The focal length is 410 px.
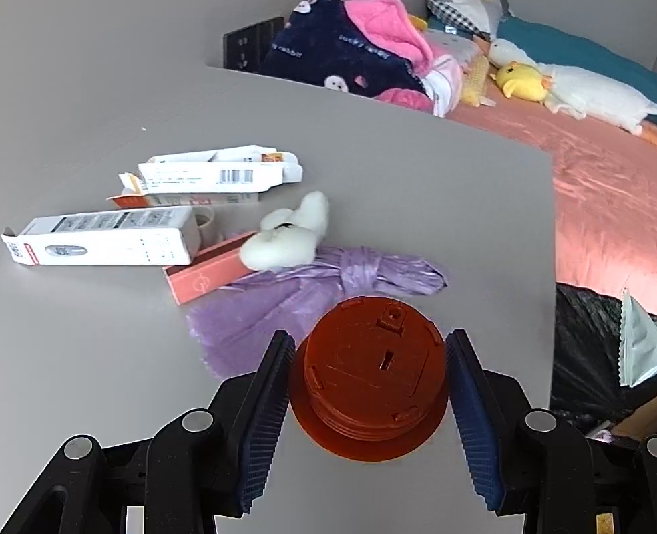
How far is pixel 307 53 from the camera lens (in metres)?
0.596

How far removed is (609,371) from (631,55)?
2918 millimetres

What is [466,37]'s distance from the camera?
62.32 inches

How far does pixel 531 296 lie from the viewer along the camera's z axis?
0.269 m

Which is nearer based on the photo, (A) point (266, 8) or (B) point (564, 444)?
(B) point (564, 444)

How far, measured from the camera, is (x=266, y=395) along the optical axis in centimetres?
9.1

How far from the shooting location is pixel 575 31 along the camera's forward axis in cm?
214.2

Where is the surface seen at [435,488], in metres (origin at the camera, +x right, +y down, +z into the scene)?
(0.050, 0.110, 0.177)

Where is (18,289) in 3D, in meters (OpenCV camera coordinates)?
(-0.228, 0.019, 0.239)

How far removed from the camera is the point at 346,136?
406 millimetres

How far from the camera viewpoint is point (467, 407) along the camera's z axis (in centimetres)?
8.8

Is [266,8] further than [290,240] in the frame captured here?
Yes

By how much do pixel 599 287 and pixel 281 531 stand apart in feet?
2.958

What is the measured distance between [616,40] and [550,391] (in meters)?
3.089

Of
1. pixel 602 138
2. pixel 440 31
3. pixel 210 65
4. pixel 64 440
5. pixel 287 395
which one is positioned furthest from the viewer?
pixel 440 31

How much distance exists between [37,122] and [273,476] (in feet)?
1.314

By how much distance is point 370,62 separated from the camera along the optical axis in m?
0.582

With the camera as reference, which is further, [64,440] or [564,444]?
[64,440]

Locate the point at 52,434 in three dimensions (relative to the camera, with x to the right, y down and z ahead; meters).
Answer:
(-0.154, 0.092, 0.176)

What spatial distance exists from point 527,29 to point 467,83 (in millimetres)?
742

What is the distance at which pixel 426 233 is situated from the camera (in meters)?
0.308

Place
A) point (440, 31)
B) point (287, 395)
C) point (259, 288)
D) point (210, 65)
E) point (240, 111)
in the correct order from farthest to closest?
point (440, 31), point (210, 65), point (240, 111), point (259, 288), point (287, 395)

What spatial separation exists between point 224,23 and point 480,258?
0.519 m
